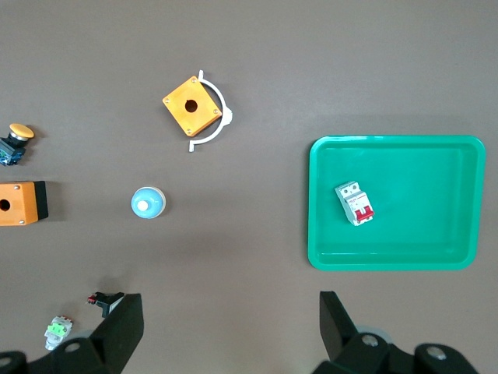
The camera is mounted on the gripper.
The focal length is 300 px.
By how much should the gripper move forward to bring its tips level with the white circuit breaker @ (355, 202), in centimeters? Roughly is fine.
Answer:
37 cm
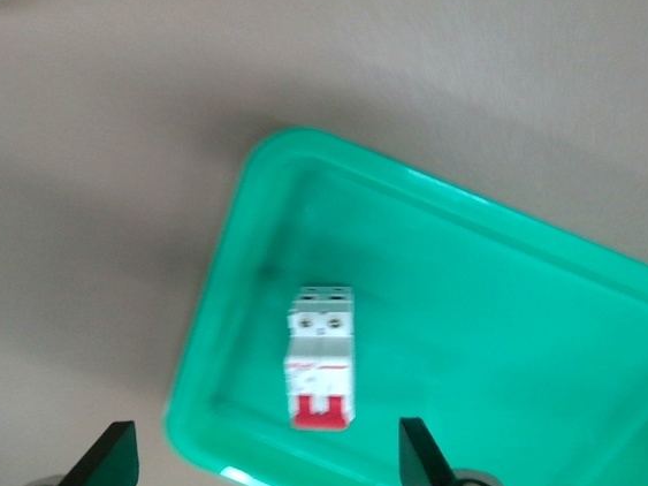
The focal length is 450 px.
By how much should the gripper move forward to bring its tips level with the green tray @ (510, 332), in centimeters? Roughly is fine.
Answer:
13 cm
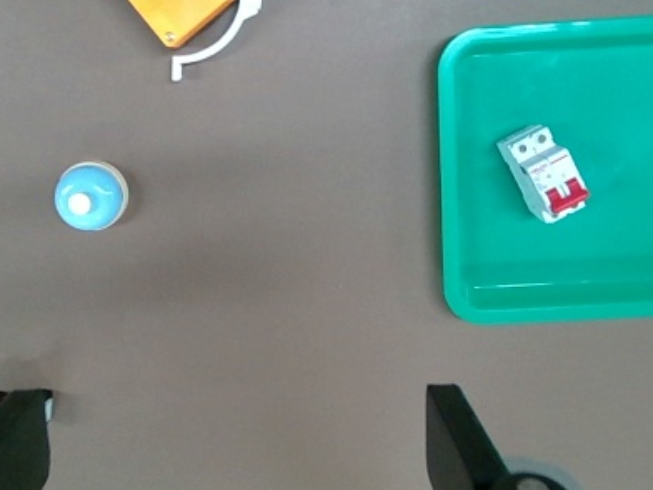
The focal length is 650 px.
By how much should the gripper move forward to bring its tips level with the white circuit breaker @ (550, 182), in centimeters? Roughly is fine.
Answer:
35 cm
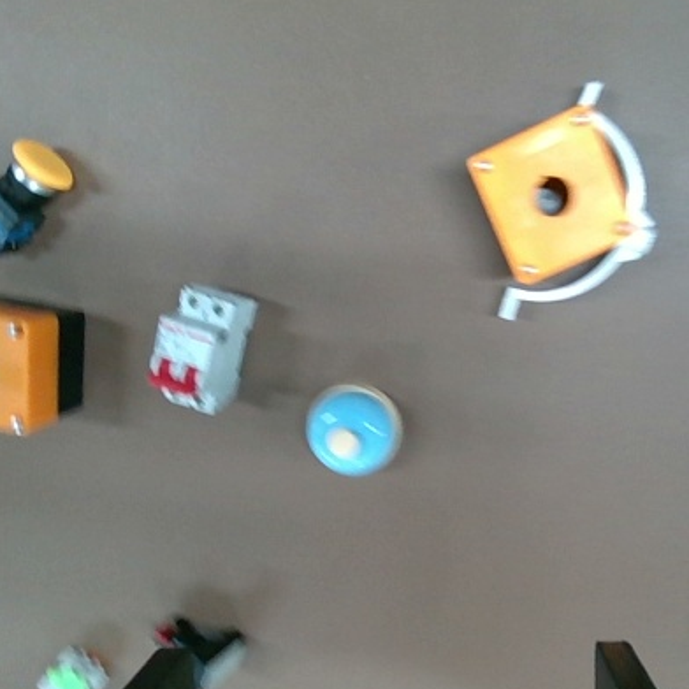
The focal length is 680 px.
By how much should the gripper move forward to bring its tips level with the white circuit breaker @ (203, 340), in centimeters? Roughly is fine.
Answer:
27 cm
